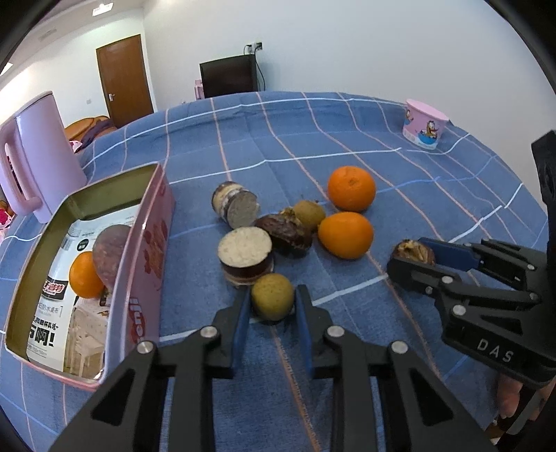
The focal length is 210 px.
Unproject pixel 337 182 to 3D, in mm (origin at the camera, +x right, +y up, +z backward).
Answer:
(58, 49, -177)

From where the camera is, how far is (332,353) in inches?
2.76

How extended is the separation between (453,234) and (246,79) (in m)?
1.67

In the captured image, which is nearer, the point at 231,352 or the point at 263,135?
the point at 231,352

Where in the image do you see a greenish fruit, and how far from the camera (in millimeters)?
(309, 214), 158 millimeters

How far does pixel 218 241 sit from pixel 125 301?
0.301ft

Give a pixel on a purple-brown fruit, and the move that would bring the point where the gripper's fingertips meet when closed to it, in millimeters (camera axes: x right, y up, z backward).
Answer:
[111, 252], offset (-100, 25, 25)

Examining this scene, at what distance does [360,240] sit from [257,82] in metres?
1.63

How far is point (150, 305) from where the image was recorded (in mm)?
116

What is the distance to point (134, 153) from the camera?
30.4 cm

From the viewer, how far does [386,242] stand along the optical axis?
162 mm

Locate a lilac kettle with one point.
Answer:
(37, 160)

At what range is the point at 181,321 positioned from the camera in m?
0.12

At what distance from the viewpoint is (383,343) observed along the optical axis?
10.6cm

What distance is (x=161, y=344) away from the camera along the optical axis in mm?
112

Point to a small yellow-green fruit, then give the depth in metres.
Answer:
[273, 296], 0.110 metres

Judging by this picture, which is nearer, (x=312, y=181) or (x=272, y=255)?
(x=272, y=255)

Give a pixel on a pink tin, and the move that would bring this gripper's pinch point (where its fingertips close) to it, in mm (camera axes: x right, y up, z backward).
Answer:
(148, 250), offset (-86, 26, 1)

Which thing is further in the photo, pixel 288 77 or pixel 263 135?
pixel 288 77

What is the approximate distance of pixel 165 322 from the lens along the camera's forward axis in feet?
0.40

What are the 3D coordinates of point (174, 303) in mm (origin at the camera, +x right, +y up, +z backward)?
(-68, -46, -132)

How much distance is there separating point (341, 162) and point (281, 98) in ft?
0.65

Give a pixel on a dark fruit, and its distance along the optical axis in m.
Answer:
[287,235], 0.132 m
